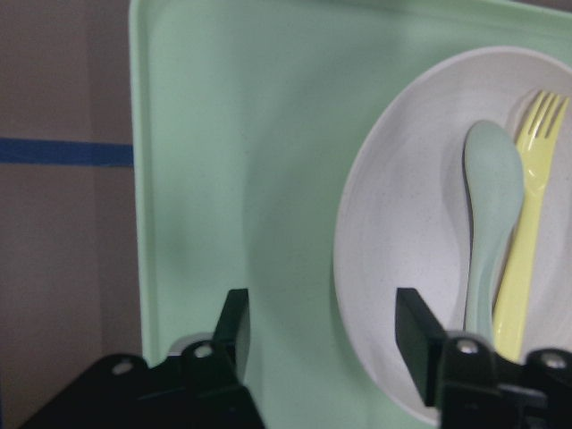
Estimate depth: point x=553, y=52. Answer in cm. 24.3
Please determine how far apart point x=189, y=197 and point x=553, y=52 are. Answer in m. 0.224
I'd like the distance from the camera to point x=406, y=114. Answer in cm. 19.9
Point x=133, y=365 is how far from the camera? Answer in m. 0.104
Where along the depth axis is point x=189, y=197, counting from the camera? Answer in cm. 18.2
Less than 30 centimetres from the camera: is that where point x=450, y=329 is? yes
